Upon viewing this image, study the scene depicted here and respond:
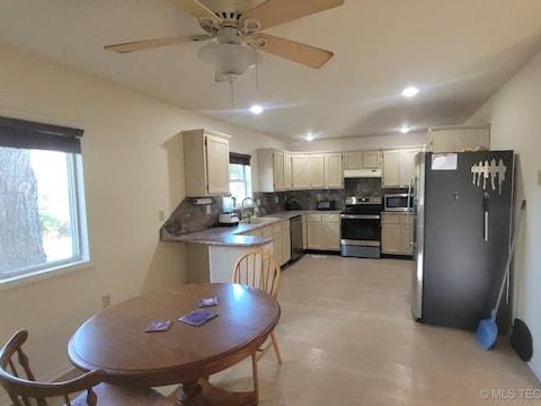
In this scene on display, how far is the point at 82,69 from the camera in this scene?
2442mm

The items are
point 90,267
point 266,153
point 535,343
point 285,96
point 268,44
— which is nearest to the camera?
point 268,44

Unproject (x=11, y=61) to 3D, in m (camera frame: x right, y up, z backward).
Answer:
(-1.78, 0.98, -2.10)

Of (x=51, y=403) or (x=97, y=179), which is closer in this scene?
(x=51, y=403)

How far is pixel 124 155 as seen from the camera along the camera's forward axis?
2882 millimetres

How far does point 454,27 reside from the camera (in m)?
1.70

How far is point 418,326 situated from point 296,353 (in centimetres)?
131

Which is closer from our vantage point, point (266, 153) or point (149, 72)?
point (149, 72)

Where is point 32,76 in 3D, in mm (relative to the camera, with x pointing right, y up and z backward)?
(-1726, 927, -2206)

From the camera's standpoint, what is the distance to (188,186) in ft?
11.9

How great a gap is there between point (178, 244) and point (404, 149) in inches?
170

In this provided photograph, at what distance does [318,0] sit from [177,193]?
112 inches

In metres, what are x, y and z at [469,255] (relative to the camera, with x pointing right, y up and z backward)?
(1.89, -0.50, -2.53)

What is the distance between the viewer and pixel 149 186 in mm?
3148

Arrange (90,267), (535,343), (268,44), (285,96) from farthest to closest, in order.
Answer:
(285,96), (90,267), (535,343), (268,44)

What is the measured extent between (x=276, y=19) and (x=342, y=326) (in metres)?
2.68

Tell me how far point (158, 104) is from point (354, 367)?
10.6 ft

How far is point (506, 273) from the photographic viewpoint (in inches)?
91.7

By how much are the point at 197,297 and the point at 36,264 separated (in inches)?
54.5

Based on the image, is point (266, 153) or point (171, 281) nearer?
point (171, 281)

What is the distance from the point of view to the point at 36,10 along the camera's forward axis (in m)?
1.64

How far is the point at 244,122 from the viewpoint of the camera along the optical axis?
4.43 metres

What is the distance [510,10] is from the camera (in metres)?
1.51
